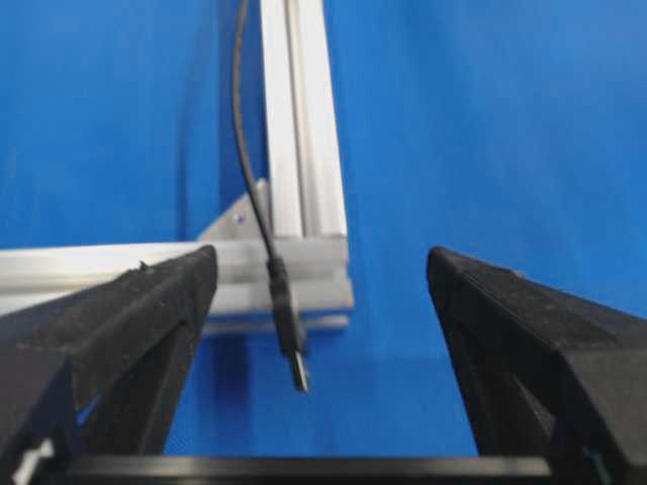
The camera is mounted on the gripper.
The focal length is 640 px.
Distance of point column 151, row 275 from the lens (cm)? 12.2
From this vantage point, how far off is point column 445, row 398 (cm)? 26.0
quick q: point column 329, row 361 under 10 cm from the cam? no
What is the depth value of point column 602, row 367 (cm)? 7.9
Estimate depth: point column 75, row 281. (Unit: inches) 9.6
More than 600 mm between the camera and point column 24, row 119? no
